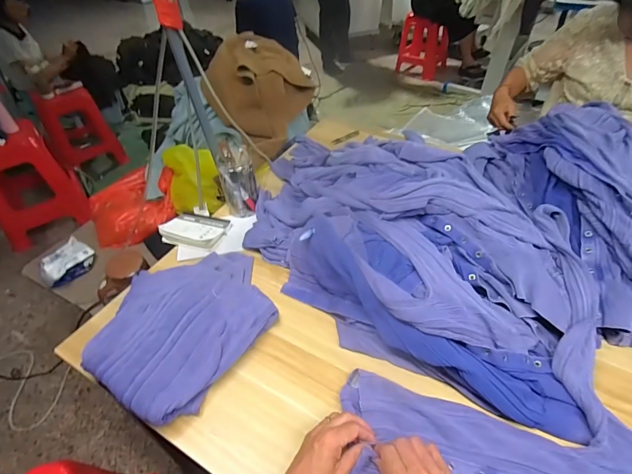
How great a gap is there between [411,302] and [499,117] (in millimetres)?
825

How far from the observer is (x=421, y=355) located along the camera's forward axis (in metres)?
0.577

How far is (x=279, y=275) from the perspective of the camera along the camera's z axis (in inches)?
30.73

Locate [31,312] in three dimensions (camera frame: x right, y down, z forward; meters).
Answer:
(-1.201, 0.318, 1.561)

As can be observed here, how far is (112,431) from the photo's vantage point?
1.240 metres

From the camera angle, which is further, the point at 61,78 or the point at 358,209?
the point at 61,78

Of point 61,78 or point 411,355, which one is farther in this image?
point 61,78

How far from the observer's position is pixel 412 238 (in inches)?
27.27

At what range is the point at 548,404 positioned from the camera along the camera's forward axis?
0.542 meters

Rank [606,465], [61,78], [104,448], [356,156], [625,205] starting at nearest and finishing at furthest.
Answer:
[606,465] < [625,205] < [356,156] < [104,448] < [61,78]

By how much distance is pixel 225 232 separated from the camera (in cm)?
86.4

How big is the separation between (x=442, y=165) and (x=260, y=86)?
1.962 ft

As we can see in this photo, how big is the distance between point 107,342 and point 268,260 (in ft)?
1.090

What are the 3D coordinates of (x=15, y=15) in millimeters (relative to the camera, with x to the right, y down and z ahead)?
(-1636, -1204, 2013)

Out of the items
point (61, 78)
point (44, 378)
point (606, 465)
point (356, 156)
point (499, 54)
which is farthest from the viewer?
point (499, 54)

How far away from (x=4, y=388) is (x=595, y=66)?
2185 millimetres

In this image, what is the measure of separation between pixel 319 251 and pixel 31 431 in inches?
48.95

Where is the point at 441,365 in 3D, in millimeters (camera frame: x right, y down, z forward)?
(191, 195, 562)

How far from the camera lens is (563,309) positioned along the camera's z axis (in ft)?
1.997

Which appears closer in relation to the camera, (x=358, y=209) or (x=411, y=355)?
(x=411, y=355)

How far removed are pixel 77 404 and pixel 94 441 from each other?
15.9 cm

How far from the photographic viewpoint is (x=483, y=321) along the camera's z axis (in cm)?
57.9

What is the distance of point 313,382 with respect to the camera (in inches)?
24.26
